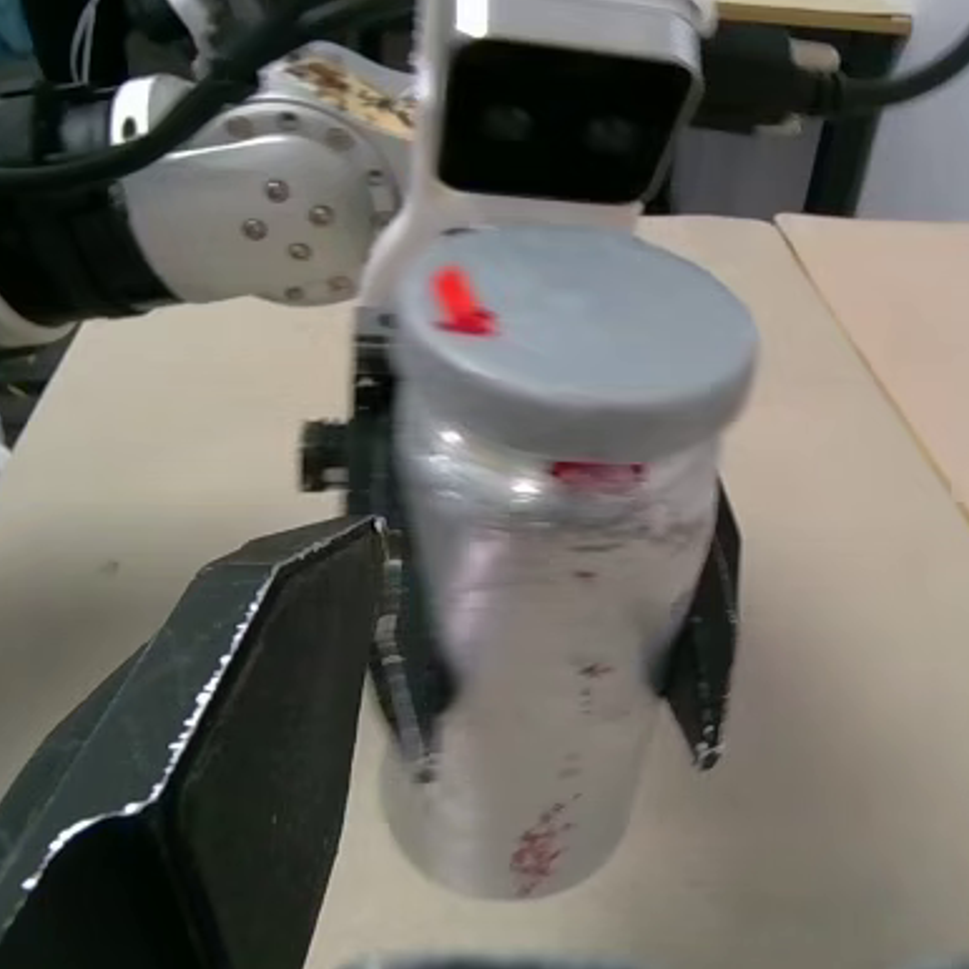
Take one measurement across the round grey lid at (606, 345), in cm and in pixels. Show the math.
Physical span ≈ 4.6 cm
Edges: (398, 335), (754, 353)
Span in the image = sqrt((754 - 398)^2 + (353 - 335)^2) = 356 px
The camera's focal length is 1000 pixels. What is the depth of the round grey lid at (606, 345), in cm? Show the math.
Depth = focal length * physical span / span in the image = 1000 * 4.6 / 356 = 12.9 cm
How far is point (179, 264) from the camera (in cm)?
24.5
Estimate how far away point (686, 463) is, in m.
0.13
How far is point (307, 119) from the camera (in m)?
0.22
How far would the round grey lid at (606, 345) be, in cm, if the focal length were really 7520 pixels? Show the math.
Depth = focal length * physical span / span in the image = 7520 * 4.6 / 356 = 97.2 cm
